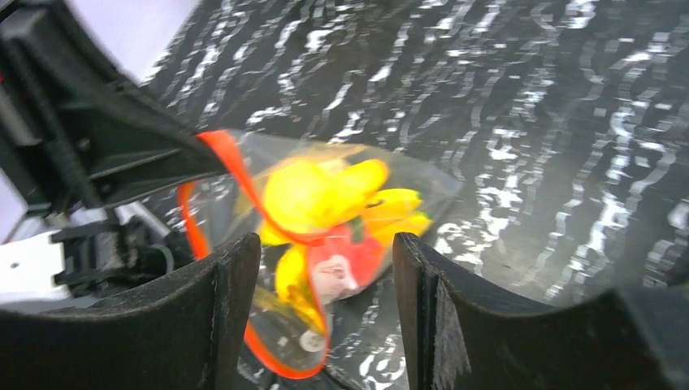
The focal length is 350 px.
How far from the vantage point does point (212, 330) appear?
0.294 ft

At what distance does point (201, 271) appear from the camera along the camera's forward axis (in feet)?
0.31

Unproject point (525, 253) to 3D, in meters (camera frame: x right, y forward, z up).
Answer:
(0.198, 0.384, -0.060)

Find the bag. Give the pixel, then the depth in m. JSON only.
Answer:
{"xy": [405, 175], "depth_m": 0.442}

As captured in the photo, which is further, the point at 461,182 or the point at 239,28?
the point at 239,28

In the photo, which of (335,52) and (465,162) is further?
(335,52)

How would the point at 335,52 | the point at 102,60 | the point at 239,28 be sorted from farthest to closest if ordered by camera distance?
the point at 239,28 → the point at 335,52 → the point at 102,60

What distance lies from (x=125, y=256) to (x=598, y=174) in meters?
0.54

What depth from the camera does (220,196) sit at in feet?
1.68

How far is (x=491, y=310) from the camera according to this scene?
6.3 cm

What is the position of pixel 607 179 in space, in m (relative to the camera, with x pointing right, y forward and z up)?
(0.285, 0.378, 0.020)

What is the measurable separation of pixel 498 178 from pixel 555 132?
0.08m

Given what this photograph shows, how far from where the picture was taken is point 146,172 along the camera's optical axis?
209 mm

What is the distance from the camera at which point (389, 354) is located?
0.40m

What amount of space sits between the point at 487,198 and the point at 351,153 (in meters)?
0.18

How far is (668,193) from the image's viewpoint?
1.180ft

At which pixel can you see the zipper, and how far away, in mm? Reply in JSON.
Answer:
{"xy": [231, 166], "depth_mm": 228}

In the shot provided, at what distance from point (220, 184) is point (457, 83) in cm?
35.8

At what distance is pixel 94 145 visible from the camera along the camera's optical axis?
0.19 metres
